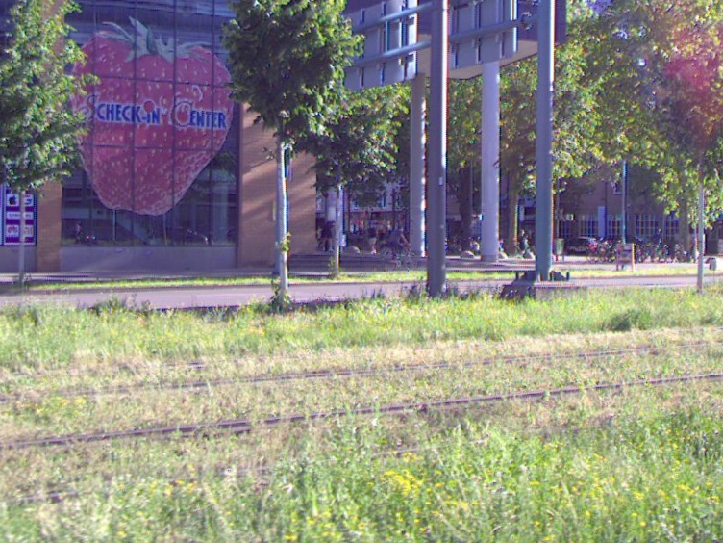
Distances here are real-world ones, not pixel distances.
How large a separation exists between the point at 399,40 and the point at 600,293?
335 inches

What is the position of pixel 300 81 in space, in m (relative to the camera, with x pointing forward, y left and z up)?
(15.73, 1.03, 3.08)

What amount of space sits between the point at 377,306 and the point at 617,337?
3.94 m

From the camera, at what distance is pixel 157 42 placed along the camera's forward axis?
3419cm

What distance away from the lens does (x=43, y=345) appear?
37.3 feet

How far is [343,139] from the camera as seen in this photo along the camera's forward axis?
1147 inches

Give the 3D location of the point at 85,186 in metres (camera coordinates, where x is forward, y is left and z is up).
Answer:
(38.05, 11.31, 3.35)

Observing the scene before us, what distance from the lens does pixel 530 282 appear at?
19.6 m

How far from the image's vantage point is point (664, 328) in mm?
14805

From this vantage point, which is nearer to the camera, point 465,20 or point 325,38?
point 325,38

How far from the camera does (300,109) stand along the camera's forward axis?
52.2 feet

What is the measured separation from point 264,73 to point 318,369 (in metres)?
7.24

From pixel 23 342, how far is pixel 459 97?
157 ft

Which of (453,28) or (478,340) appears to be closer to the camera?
(478,340)

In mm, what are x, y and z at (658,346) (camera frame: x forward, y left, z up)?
(12897, -3943, -942)

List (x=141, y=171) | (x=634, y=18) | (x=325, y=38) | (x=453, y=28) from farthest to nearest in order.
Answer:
(x=634, y=18) → (x=141, y=171) → (x=453, y=28) → (x=325, y=38)

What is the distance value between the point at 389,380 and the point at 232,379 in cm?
169

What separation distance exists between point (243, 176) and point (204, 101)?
311cm

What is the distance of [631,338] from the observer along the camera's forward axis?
1388 cm

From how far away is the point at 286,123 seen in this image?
1642 cm

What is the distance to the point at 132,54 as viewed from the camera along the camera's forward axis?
33.7 m

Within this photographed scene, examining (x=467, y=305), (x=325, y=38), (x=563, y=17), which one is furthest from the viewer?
(x=563, y=17)

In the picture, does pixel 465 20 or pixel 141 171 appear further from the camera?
pixel 141 171
